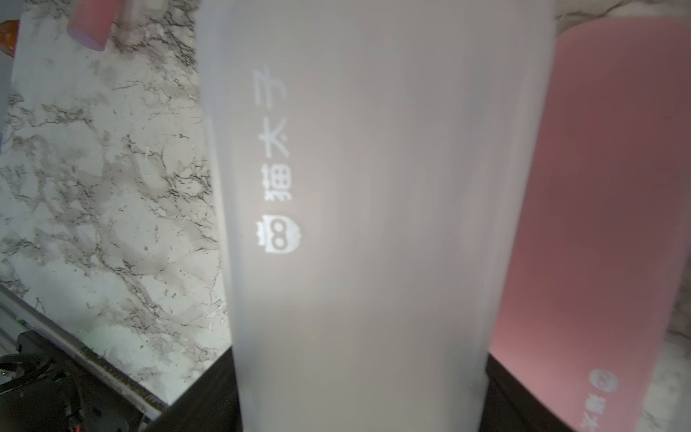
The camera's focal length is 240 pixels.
Lining the jaws up with the pink case at (598, 224) requires a translation of 0.138 m right and 0.024 m up.
Projected onto the approach axis, the distance from the fingertips to the pink case at (598, 224) comes to 0.056 m.
